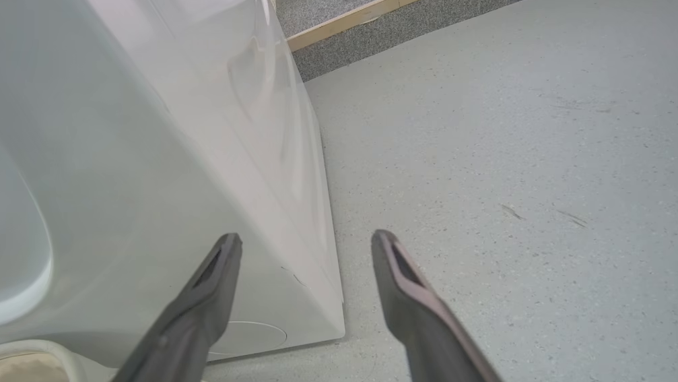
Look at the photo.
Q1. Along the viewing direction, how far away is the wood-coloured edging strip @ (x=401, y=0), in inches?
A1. 29.3

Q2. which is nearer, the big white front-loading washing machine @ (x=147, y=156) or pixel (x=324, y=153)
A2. big white front-loading washing machine @ (x=147, y=156)

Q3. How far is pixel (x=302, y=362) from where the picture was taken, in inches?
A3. 15.9

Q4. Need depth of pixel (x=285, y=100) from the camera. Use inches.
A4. 16.7

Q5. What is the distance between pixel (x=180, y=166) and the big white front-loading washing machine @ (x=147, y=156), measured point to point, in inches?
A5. 0.6

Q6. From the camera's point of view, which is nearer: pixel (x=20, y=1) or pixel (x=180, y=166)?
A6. pixel (x=20, y=1)

